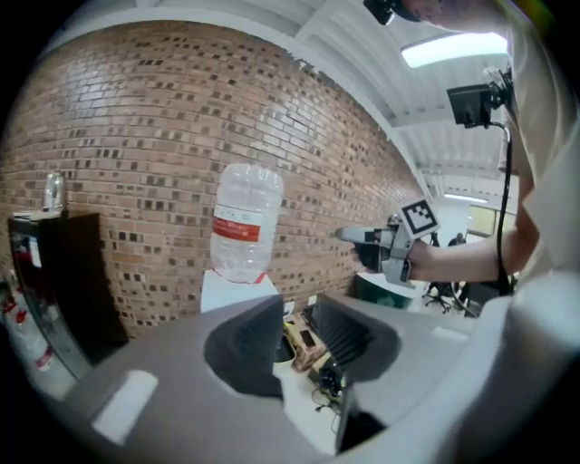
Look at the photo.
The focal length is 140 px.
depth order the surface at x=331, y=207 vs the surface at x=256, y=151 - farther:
surface at x=331, y=207
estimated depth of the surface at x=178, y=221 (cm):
59.0
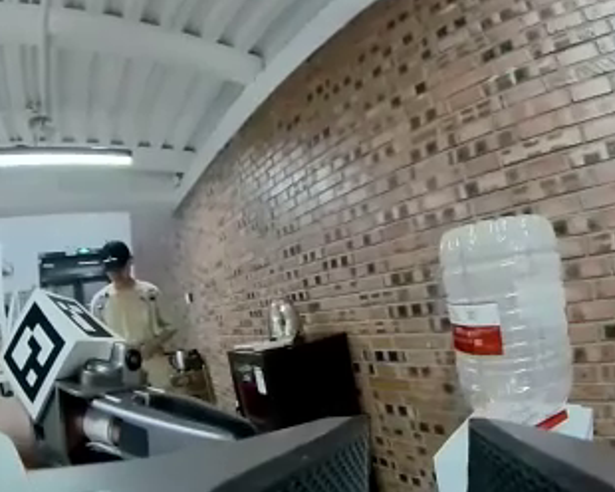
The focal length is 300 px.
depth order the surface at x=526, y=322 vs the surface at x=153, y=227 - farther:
surface at x=153, y=227
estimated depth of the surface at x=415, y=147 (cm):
98.4
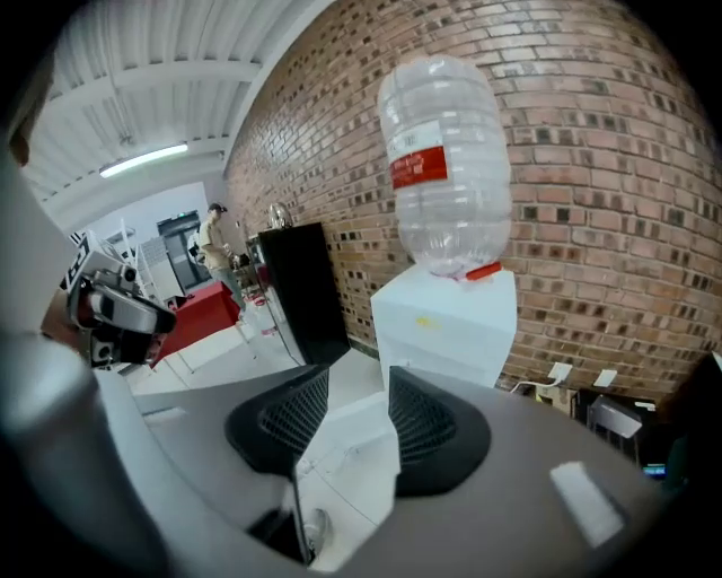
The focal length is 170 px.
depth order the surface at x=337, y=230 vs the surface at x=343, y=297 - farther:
surface at x=343, y=297
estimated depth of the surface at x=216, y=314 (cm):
109.7
